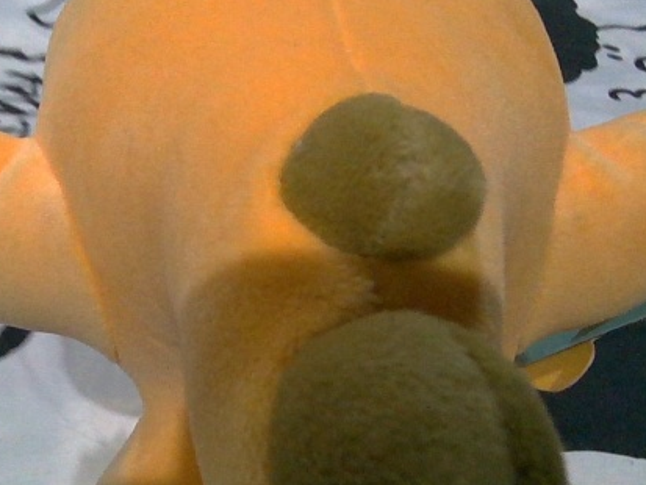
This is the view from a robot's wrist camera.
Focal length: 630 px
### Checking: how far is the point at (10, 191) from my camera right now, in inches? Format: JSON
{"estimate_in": 4}

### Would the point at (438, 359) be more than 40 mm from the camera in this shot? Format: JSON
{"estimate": true}

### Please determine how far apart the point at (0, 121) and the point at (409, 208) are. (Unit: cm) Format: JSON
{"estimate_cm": 48}

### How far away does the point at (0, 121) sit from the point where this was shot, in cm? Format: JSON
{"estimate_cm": 46}

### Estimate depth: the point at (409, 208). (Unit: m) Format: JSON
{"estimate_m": 0.06}

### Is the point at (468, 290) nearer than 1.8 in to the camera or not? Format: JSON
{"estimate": false}

